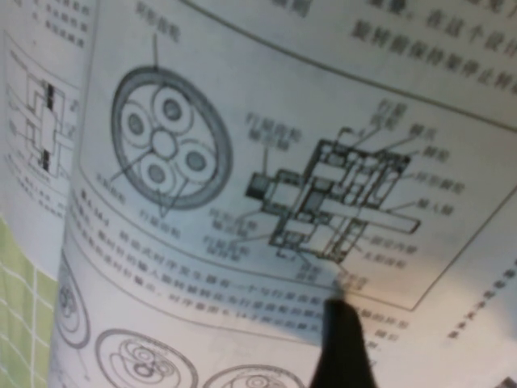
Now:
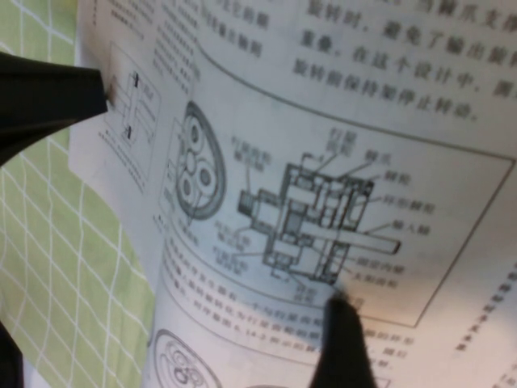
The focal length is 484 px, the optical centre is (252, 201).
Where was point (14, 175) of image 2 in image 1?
out of view
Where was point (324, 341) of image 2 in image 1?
on the gripper
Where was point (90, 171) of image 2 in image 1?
out of view
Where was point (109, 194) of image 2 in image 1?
out of view
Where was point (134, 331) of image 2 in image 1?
[19, 291]
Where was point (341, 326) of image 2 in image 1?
on the gripper
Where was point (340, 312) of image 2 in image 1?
on the gripper
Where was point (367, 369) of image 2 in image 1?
on the gripper
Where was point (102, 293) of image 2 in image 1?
out of view
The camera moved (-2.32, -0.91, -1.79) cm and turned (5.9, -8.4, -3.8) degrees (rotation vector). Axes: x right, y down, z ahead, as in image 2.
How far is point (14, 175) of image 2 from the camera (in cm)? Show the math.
In image 1: out of view, so can't triangulate
Estimated depth ~ 40.6 cm
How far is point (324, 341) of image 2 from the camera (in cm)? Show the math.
In image 1: it moves with the camera, so can't triangulate
Estimated depth ~ 9.6 cm
